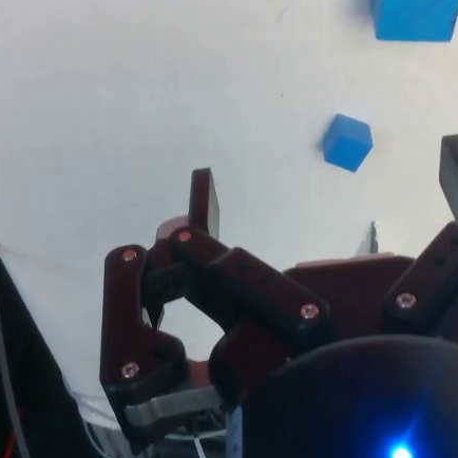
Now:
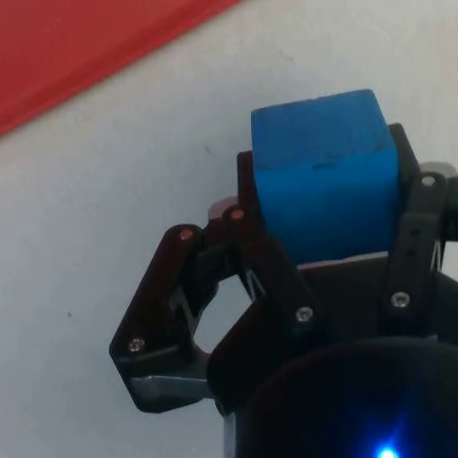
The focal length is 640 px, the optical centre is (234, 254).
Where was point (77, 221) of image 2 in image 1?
out of view
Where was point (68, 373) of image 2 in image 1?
[74, 22]
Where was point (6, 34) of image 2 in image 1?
out of view
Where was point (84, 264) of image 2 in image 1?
out of view
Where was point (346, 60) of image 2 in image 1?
out of view
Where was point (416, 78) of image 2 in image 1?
out of view
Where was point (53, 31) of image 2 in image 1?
out of view
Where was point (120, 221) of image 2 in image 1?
out of view
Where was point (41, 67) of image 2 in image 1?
out of view
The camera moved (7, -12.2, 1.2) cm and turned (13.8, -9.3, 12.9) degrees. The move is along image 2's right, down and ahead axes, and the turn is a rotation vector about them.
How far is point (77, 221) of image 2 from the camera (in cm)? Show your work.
Same point in image 1: out of view, so can't triangulate
Estimated depth: about 42.4 cm
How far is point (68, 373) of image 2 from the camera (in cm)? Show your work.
Same point in image 1: (74, 22)
Lens distortion: small
Corrected for the turn = (74, 22) rotated by (-13.8, 9.3, -12.9) degrees = (159, 215)
Shift in y = 215 - 373 = -158 px
Pixels from centre = 215 - 254 = -39 px
Depth = (focal length * move down - pixels from centre * move ahead) / shift = (640 * (-12.2) - (-39) * 1.2) / (-158) = (-7808 - (-46.8)) / (-158) = -7761.2 / (-158) = 49.1 cm
